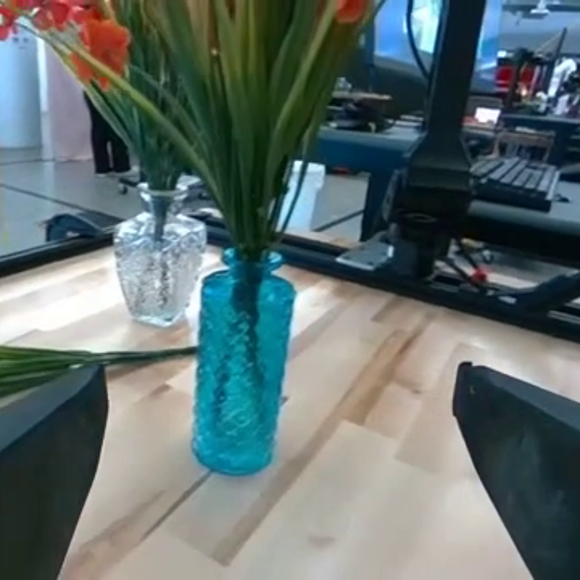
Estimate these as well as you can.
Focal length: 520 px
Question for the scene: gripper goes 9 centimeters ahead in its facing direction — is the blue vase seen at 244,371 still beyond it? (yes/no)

Yes

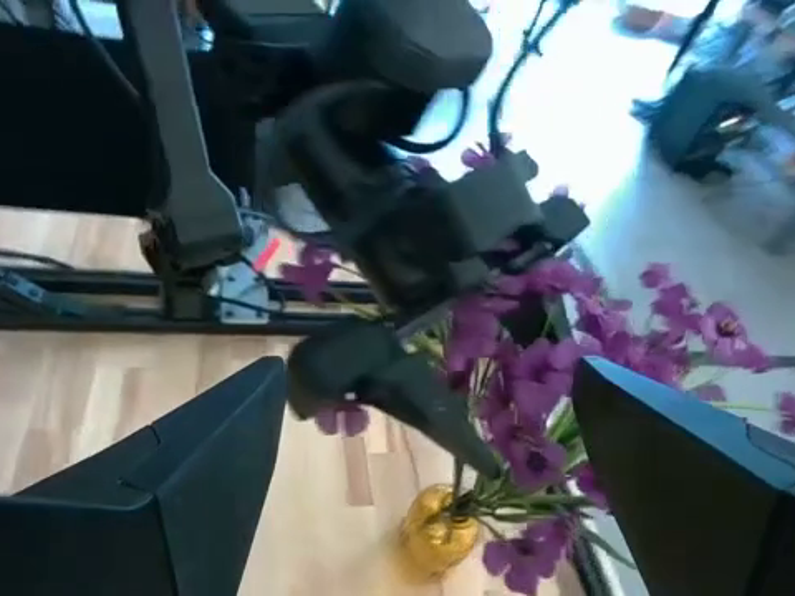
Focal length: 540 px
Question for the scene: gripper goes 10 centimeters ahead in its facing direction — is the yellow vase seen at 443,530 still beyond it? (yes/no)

Yes

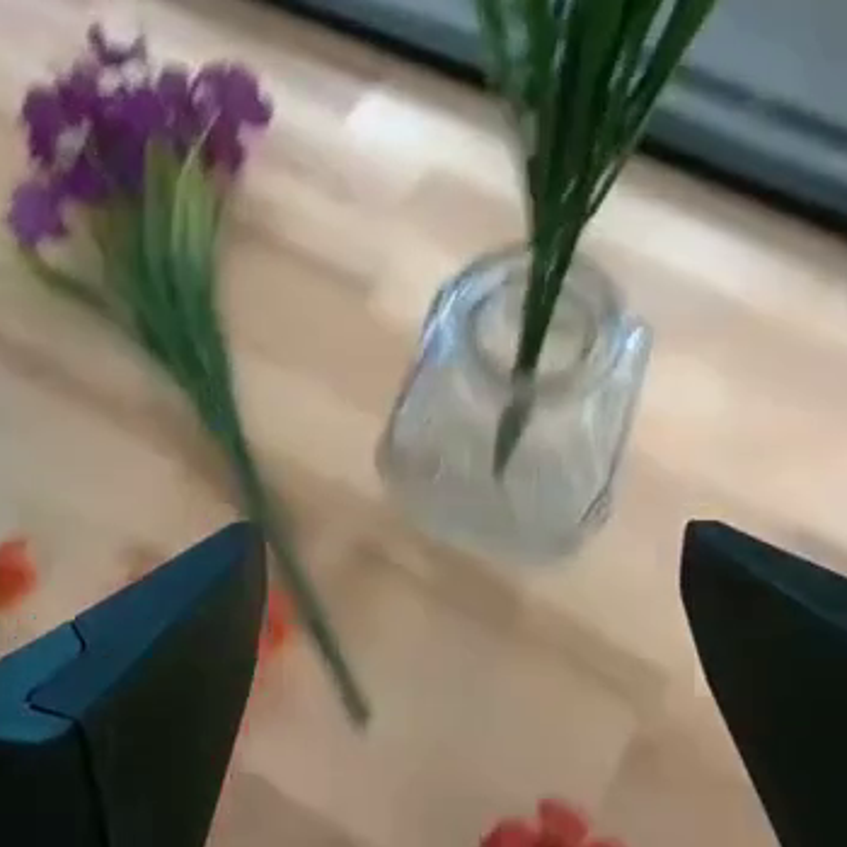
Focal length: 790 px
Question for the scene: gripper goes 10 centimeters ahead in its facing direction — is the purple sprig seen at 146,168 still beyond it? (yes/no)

Yes

